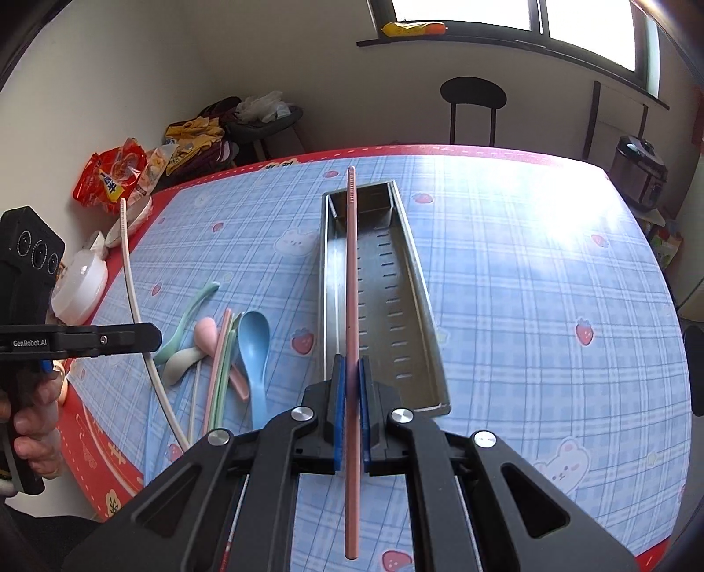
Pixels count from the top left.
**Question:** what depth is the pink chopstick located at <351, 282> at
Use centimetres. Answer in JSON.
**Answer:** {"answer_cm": 15}

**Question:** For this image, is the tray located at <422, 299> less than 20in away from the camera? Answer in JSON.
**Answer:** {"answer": true}

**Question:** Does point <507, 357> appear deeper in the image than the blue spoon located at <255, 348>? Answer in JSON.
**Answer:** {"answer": false}

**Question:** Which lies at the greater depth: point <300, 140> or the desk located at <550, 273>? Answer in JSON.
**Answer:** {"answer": "point <300, 140>"}

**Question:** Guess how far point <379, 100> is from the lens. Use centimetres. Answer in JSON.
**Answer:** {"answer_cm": 95}

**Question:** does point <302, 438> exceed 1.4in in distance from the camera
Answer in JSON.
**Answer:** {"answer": true}

